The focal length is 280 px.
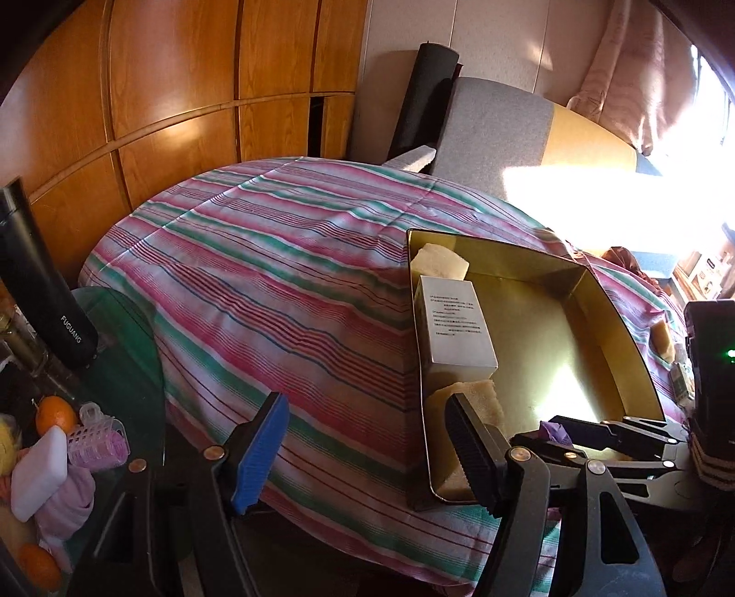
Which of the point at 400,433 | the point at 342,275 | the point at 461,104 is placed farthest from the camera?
the point at 461,104

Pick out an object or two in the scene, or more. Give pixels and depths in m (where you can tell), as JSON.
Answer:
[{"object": "pink hair roller", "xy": [97, 448]}, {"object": "black flask", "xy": [42, 285]}, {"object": "striped cloth", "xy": [276, 285], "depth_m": 0.295}]

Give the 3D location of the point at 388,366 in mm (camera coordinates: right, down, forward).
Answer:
(20, 39, 238)

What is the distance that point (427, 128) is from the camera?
0.90m

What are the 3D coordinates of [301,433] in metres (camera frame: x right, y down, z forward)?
(-0.047, 0.081, 0.190)

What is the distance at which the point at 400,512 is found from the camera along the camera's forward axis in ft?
0.51

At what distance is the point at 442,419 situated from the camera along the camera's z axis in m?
0.15

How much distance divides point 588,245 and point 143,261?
4.234ft

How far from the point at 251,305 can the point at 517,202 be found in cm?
99.1

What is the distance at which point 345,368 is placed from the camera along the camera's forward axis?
0.760ft

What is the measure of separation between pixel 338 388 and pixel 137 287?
0.912 feet

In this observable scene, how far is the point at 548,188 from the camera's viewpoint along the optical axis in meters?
0.78

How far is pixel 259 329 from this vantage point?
0.818 feet

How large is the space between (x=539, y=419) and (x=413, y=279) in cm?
18.2

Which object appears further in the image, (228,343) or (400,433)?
(228,343)

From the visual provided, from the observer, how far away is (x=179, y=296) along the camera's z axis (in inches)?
10.49

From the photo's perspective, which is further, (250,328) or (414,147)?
(414,147)

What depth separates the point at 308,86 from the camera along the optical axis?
771 millimetres
